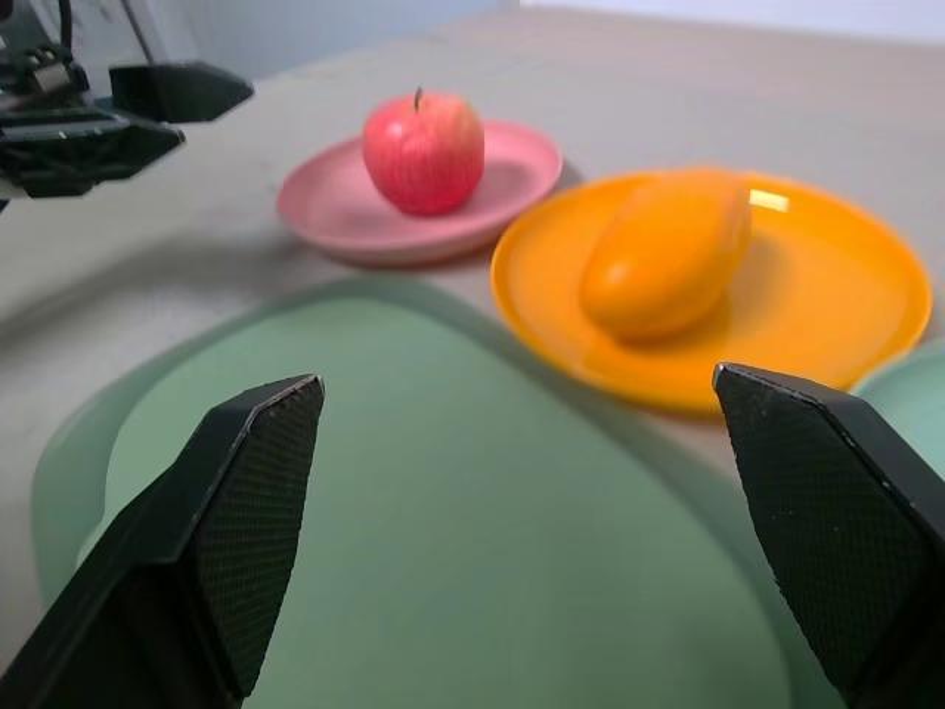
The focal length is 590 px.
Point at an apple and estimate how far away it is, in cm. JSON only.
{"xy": [424, 139], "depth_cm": 33.7}
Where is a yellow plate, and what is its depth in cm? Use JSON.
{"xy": [795, 303], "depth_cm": 26.1}
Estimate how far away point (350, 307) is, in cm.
31.1
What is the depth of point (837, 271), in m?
0.272
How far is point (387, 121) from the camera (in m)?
0.345
